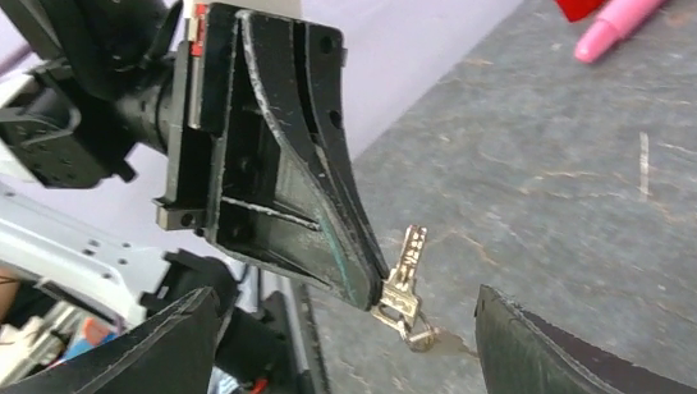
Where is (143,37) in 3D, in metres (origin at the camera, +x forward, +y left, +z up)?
(0.275, 0.100, 0.078)

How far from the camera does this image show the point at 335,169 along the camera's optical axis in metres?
0.222

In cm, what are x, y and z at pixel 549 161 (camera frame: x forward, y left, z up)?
(47.9, -17.3, 3.0)

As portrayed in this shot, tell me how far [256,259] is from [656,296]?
0.813ft

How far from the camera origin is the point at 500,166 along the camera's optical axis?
0.522m

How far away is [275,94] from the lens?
0.219 meters

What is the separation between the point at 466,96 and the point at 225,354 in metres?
0.395

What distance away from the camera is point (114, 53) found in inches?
10.62

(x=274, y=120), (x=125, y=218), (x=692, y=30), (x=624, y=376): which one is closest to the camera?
(x=624, y=376)

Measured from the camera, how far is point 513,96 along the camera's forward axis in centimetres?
58.5

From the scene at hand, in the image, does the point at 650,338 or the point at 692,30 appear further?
the point at 692,30

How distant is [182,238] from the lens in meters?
0.829

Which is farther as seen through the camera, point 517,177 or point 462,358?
point 517,177

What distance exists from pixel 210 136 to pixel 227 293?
0.301 m

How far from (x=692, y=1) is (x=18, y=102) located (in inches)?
20.85

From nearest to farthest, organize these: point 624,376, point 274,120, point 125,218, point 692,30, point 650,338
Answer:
1. point 624,376
2. point 274,120
3. point 650,338
4. point 692,30
5. point 125,218

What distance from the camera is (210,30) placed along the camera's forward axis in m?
0.218

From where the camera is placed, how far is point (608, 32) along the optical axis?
0.506 metres

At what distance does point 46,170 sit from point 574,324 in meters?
0.350

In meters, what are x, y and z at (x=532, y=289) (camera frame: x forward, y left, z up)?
(0.399, -0.134, -0.068)

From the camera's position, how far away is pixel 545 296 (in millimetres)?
387

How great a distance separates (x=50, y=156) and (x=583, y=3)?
1.699 feet
